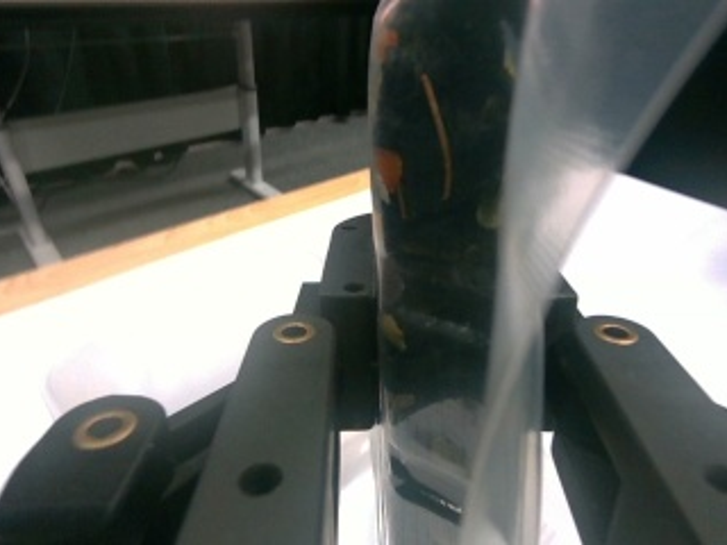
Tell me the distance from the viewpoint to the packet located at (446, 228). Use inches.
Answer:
2.8 inches
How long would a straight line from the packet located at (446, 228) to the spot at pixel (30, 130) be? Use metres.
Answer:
1.720 metres
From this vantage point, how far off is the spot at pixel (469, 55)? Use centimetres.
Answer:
6.3 centimetres
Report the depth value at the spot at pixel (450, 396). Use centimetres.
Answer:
7.8 centimetres
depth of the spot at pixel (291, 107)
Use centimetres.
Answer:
243.8 centimetres
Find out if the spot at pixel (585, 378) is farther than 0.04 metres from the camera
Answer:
Yes
